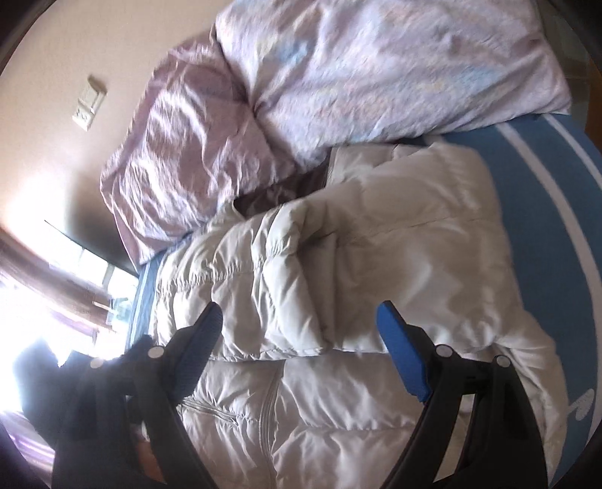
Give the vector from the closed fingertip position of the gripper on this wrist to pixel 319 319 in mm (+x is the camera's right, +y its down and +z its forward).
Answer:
(14, 19, 38)

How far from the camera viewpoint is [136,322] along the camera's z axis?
50.1 cm

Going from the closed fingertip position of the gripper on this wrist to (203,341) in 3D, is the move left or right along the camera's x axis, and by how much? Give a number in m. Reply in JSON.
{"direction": "left", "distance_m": 0.042}

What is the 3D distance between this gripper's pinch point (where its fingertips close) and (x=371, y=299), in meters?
0.065

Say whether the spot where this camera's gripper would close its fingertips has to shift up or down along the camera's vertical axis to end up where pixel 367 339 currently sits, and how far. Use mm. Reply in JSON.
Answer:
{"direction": "down", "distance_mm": 36}

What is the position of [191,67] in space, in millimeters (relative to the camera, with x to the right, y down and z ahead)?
(-183, -303, 271)

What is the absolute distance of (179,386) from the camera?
61 mm

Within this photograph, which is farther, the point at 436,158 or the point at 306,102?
the point at 306,102

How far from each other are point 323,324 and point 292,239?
6.8cm

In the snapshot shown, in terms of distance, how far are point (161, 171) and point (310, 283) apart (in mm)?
381

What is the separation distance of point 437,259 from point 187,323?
0.270m

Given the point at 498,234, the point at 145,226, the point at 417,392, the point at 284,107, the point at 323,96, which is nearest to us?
the point at 417,392

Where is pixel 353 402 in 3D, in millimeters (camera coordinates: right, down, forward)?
(41, 120, 144)

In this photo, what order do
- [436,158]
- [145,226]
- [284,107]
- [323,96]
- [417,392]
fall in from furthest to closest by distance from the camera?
[145,226] > [284,107] > [323,96] > [436,158] > [417,392]

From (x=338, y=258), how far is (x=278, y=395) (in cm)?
14.0

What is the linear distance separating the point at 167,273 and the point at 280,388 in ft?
0.810

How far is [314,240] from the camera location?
0.201m

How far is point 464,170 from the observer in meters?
0.160

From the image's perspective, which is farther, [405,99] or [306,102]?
[306,102]

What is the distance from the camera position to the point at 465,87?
182 mm

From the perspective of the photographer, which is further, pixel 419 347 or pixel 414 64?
pixel 414 64

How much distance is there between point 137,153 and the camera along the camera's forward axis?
398 mm

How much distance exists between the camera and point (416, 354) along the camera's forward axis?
0.230ft

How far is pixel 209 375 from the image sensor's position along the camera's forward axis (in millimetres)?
231

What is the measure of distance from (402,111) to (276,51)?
0.620ft

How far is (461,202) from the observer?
15.1 centimetres

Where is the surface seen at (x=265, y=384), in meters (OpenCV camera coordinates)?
(-0.034, 0.138, 0.199)
